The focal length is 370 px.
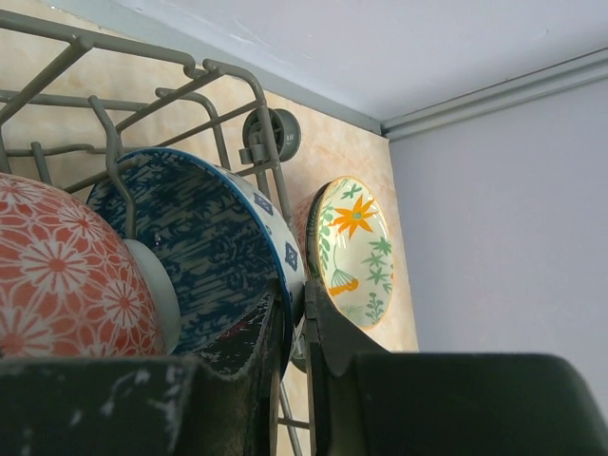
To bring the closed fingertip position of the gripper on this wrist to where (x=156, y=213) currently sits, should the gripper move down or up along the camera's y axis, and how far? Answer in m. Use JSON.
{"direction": "up", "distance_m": 0.028}

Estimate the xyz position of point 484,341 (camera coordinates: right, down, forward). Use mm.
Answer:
(264, 162, 542)

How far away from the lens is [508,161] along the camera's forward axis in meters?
0.514

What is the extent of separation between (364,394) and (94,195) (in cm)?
16.2

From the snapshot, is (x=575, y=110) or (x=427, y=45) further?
(x=575, y=110)

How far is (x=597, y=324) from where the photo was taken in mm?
465

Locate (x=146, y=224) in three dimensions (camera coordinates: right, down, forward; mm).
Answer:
(-74, -3, 174)

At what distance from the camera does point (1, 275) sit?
74 mm

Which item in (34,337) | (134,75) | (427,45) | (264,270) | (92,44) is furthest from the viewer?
(427,45)

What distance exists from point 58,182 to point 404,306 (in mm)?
445

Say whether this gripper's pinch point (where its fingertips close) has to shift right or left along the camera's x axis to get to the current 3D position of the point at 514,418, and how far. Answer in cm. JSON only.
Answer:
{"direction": "right", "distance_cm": 2.1}

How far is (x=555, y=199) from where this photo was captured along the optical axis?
485 millimetres

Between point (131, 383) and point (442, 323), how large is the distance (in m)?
0.603

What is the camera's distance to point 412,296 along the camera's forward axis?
59.5cm

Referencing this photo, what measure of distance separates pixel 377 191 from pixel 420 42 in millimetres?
190

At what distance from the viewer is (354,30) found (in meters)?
0.333

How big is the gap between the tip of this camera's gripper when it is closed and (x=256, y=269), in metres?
0.024

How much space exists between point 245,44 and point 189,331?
0.830 feet

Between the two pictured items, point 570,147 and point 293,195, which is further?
point 570,147

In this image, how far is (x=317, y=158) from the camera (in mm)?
389

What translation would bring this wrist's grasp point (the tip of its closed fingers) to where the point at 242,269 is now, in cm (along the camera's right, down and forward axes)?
(-2.4, -0.3, 1.9)

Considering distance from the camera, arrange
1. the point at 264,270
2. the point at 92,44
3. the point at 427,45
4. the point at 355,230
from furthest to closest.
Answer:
1. the point at 427,45
2. the point at 355,230
3. the point at 264,270
4. the point at 92,44

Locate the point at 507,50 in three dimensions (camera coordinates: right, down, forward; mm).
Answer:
(230, -203, 415)

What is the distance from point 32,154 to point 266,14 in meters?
0.203

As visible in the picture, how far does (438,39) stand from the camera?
369 mm

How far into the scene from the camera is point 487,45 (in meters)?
0.396
